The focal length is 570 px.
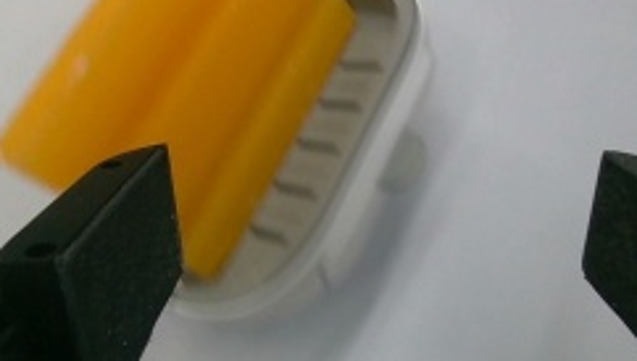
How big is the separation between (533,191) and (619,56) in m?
0.074

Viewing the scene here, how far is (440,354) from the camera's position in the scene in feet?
0.667

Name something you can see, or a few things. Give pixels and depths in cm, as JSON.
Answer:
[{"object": "orange block", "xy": [182, 51], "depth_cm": 17.4}, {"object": "dish", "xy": [375, 90], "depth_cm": 19.5}]

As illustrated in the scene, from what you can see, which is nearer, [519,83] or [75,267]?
[75,267]

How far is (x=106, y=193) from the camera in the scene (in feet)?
0.289

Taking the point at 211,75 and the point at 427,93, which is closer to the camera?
the point at 211,75

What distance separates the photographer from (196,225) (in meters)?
0.179

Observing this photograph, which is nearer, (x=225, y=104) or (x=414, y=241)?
(x=225, y=104)

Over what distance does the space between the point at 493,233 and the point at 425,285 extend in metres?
0.034

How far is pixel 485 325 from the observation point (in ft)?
0.674

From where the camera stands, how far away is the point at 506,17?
9.85 inches

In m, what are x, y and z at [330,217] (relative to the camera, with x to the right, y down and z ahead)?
(0.004, 0.012, 0.178)

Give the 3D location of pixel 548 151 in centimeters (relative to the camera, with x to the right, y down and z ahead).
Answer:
(9.3, -1.2, 22.7)

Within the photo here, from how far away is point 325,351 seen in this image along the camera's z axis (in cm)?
20.6

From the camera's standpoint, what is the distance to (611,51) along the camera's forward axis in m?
0.240

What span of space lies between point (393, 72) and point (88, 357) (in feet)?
0.472

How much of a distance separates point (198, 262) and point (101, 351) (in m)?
0.101

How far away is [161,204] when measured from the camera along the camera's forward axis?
0.102m
